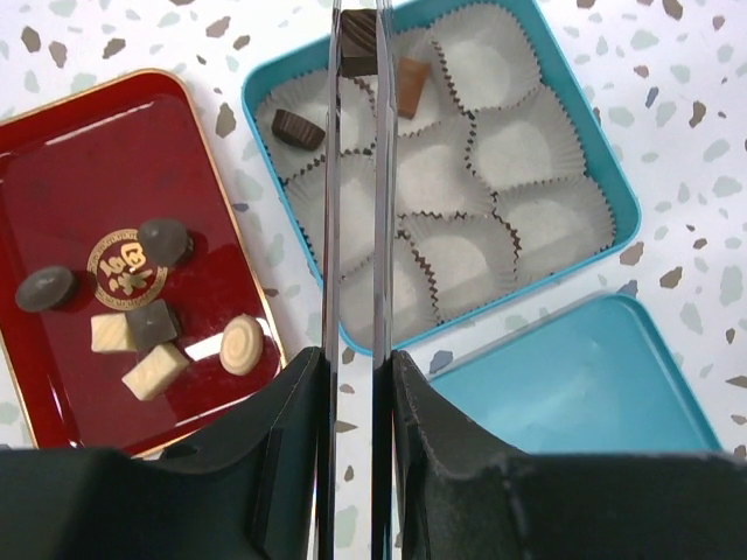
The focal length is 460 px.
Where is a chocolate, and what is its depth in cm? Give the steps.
Location: (50, 286)
Edges: (39, 270), (52, 308)
Size in the image = √((52 - 39)² + (308 - 270)²) = 40 px
Actual size ≈ 2.6 cm
Depth = focal length · actual size / size in the image = 460 · 2.6 / 40 = 29.9 cm
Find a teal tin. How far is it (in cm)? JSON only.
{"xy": [269, 75], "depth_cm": 27.7}
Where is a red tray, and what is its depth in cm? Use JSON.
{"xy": [112, 158], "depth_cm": 31.6}
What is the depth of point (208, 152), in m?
0.295
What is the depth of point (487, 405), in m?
0.299
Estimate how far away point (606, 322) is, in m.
0.302
